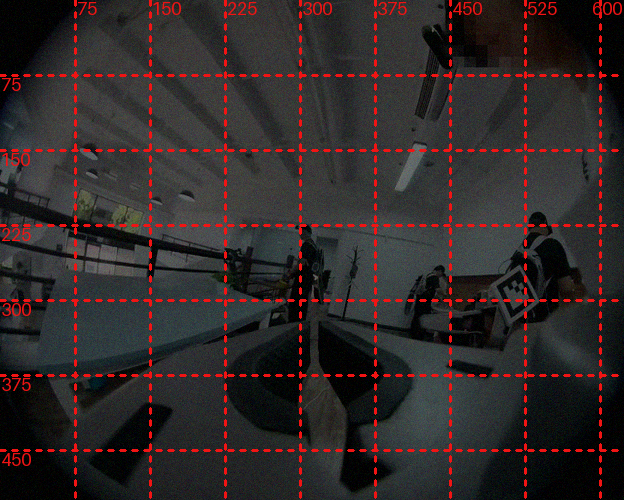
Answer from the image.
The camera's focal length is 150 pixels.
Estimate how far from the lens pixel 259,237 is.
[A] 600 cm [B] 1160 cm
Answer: A
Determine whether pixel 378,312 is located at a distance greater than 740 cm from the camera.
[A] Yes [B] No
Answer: B
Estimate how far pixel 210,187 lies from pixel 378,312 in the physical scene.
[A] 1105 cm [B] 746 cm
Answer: B
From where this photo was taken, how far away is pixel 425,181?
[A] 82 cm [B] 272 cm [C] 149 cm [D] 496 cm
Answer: B
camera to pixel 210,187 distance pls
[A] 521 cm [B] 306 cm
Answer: A
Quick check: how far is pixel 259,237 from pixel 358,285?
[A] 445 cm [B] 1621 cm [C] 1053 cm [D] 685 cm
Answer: A
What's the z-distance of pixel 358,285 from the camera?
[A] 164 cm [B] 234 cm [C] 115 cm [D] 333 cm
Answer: D
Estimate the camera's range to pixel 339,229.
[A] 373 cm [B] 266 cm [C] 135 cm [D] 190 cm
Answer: A
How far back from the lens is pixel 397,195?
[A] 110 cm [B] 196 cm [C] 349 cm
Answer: C
